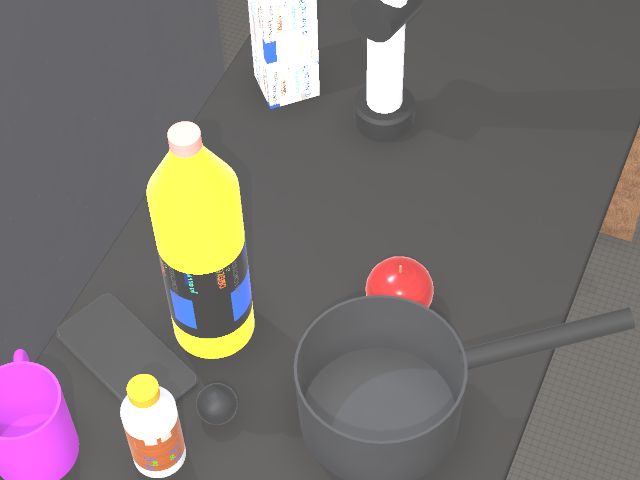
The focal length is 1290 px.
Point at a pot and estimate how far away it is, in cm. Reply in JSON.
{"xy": [401, 382], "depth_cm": 135.0}
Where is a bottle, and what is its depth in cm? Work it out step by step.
Location: (201, 246)
Edges: (157, 248), (243, 231)
Span in the image = √((243 − 157)² + (248 − 231)²) = 88 px
Physical span ≈ 8.5 cm
Distance from the camera = focal length × physical span / span in the image = 1290 × 8.5 / 88 = 124.6 cm
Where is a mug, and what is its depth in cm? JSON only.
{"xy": [28, 412], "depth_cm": 133.2}
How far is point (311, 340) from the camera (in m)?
1.300
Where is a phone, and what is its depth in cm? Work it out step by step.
Location: (123, 349)
Edges: (101, 382), (151, 332)
Span in the image = √((151 − 101)² + (382 − 332)²) = 71 px
Physical span ≈ 7.8 cm
Distance from the camera = focal length × physical span / span in the image = 1290 × 7.8 / 71 = 141.7 cm
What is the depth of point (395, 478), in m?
1.268
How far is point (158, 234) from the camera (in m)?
1.231
